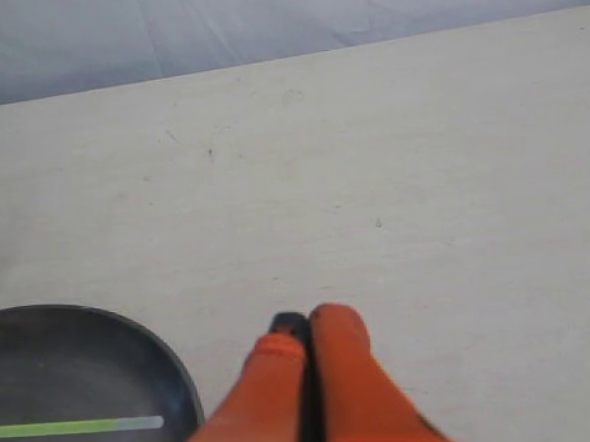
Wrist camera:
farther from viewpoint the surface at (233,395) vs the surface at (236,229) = surface at (236,229)
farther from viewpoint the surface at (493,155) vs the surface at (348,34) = surface at (348,34)
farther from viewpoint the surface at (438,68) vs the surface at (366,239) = surface at (438,68)
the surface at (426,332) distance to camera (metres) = 0.35
